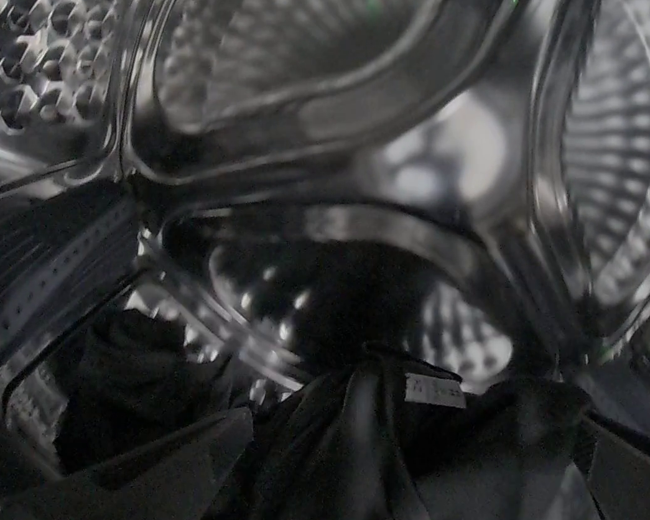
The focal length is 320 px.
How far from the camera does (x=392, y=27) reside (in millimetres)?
161

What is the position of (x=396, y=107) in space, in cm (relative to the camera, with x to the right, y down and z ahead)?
(3.8, -8.7, 16.9)

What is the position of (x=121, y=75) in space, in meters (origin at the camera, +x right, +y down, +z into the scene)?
(-0.165, -0.139, 0.215)

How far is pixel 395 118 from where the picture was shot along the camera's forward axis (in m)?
0.171

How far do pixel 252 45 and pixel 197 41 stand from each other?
0.154ft

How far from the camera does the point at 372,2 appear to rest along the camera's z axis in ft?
0.540

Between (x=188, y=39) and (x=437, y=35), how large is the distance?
180 mm

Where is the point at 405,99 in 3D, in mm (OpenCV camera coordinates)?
(43, -92, 166)

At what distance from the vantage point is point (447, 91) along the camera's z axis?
157 mm

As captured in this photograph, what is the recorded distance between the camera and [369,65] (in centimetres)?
17.0

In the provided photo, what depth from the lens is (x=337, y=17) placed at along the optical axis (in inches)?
6.90

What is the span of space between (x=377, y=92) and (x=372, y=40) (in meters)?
0.035

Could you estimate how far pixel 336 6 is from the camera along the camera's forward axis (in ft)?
0.572

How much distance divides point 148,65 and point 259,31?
0.094 metres

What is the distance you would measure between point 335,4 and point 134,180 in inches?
7.83

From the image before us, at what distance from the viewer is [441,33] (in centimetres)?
14.9

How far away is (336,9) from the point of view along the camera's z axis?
17.5 cm

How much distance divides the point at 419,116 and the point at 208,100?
15.4 cm
